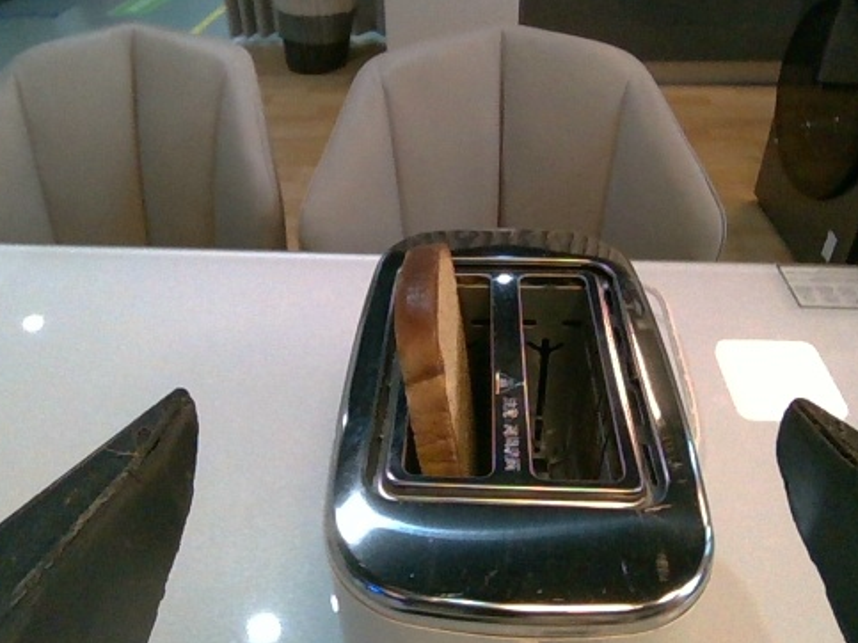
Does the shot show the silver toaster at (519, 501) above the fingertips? No.
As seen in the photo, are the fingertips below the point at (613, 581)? No.
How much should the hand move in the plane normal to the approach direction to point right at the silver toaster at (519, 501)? The gripper should go 2.7 cm to the right and 14.6 cm down.
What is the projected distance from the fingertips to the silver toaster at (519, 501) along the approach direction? It's 11.2 cm.
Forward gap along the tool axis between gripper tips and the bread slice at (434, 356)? Looks like 16.1 cm.
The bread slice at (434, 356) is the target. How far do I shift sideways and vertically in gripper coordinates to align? To center the bread slice at (434, 356) on the tool axis, the gripper moves 0.6 cm to the left and 11.4 cm down.
